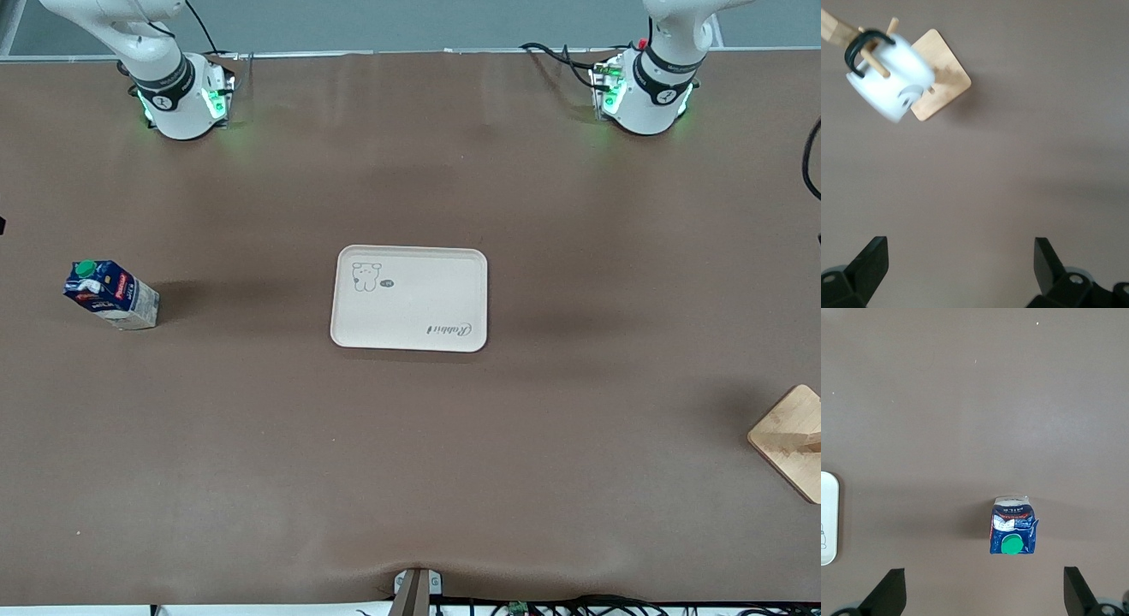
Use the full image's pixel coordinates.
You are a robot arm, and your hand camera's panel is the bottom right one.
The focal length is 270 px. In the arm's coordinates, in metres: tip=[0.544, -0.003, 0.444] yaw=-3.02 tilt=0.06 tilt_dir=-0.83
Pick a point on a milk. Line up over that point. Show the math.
Milk: pixel (1013, 532)
Spot straight below the gripper: (1002, 486)
Error right in the image: about 0.021 m
Error up in the image: about -0.050 m
Image right, in the arm's axes = (cos(yaw), sin(yaw)) = (cos(-3.02), sin(-3.02)) = (-0.993, -0.121)
Image up, in the arm's axes = (-sin(yaw), cos(yaw)) = (0.121, -0.993)
Move = error right * image right + error up * image up = 0.021 * (-0.993, -0.121) + (-0.050) * (0.121, -0.993) = (-0.027, 0.047) m
Goal = tip + move = (0.544, -0.003) + (-0.027, 0.047) = (0.517, 0.044) m
Length of the move = sqrt((-0.027)^2 + 0.047^2) = 0.054 m
Lined up before the move (within 0.02 m)? 0.054 >= 0.02, so no
